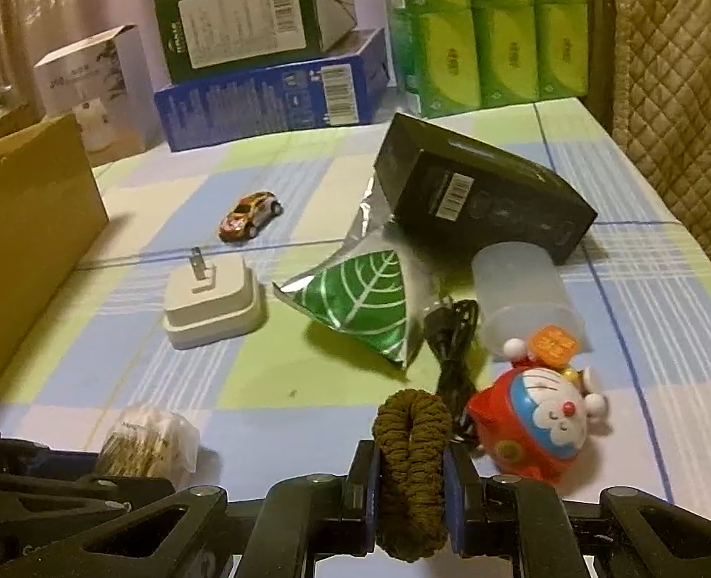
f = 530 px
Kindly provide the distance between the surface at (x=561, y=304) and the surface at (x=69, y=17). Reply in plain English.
The distance separating the surface at (x=561, y=304) and the surface at (x=69, y=17) is roughly 1.952 m.

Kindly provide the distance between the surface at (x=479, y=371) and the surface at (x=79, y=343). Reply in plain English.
The distance separating the surface at (x=479, y=371) and the surface at (x=79, y=343) is roughly 0.286 m.

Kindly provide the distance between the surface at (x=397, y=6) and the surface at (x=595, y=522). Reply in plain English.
The distance separating the surface at (x=397, y=6) and the surface at (x=595, y=522) is roughly 0.613 m.

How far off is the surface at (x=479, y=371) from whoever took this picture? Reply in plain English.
The depth of the surface at (x=479, y=371) is 0.266 m.

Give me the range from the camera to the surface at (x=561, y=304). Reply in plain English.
The camera sees the surface at (x=561, y=304) at a depth of 0.253 m.

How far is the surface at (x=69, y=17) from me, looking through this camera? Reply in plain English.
The distance between the lens and the surface at (x=69, y=17) is 1.504 m.

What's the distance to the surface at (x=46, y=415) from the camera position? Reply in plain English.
In camera coordinates, the surface at (x=46, y=415) has a depth of 0.296 m.

